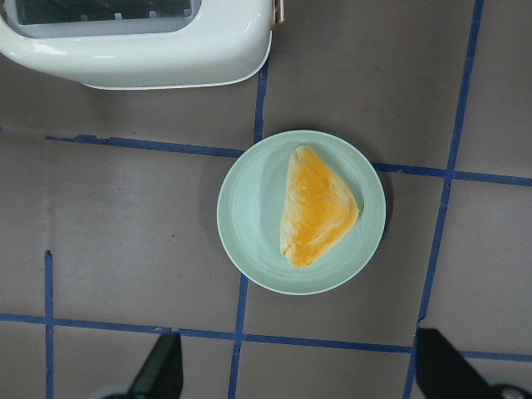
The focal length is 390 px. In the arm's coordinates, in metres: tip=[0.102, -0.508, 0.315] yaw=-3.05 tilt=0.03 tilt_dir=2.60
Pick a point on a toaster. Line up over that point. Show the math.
Toaster: at (167, 49)
Going straight down, the gripper lands at: (272, 217)
Gap right in the picture ≈ -0.079 m
Gap up in the picture ≈ 0.155 m
Picture right, in the arm's axes = (cos(yaw), sin(yaw)) = (cos(-3.05), sin(-3.05)) = (-0.996, -0.091)
Picture up, in the arm's axes = (-sin(yaw), cos(yaw)) = (0.091, -0.996)
Move = gap right × picture right + gap up × picture up = -0.079 × (-0.996, -0.091) + 0.155 × (0.091, -0.996) = (0.093, -0.147) m
Target = tip + move = (0.102, -0.508) + (0.093, -0.147) = (0.195, -0.655) m
Length of the move = √(0.093² + (-0.147)²) = 0.174 m
Already lined up (within 0.02 m)? 0.174 ≥ 0.02, so no
